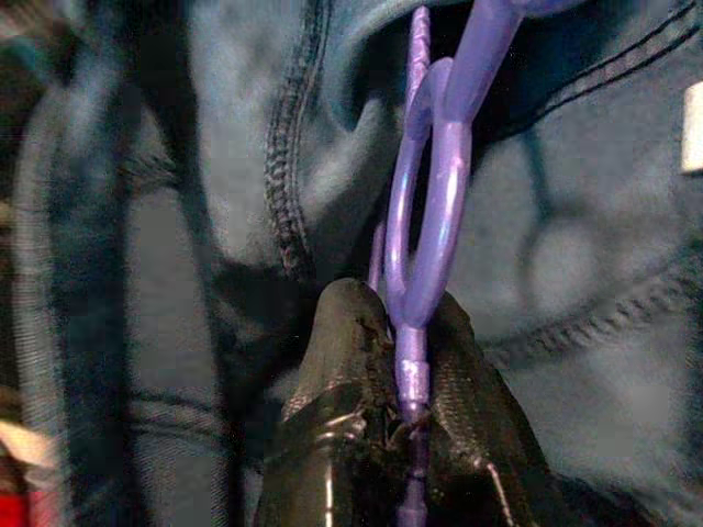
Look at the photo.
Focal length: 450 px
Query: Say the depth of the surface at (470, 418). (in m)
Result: Its depth is about 0.060 m.
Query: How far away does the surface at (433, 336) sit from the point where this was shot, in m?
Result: Estimated at 0.071 m.
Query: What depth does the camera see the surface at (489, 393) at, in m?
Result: Looks like 0.064 m.
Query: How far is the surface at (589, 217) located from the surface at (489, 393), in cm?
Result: Somewhere around 8.1 cm.
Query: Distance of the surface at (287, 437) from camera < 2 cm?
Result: no
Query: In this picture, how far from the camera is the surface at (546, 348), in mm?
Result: Somewhere near 131 mm.
